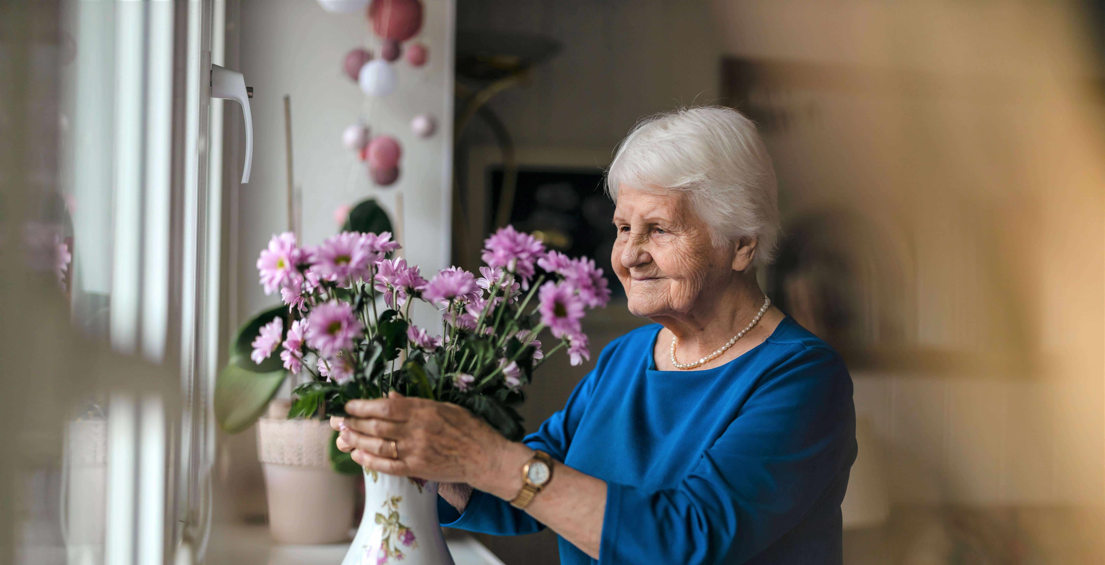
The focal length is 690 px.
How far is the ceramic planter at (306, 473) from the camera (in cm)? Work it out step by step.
Edge pixels: (306, 420), (306, 544)
Actual size ≈ 23.1 cm
Apparent size = 544 − 420 = 124 px
Depth = focal length × actual size ÷ apparent size = 690 × 23.1 ÷ 124 = 128.5 cm
